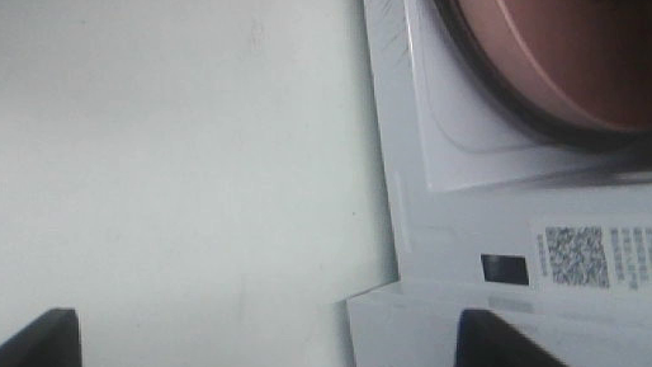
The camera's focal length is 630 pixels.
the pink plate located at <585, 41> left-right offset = right 16.7 cm
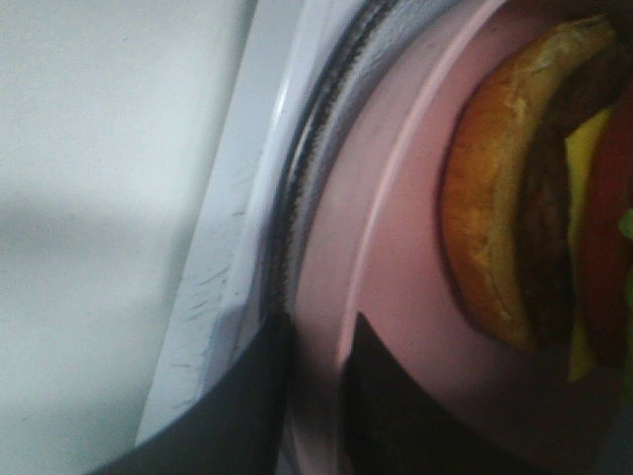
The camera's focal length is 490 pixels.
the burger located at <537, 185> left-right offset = right 6.4 cm
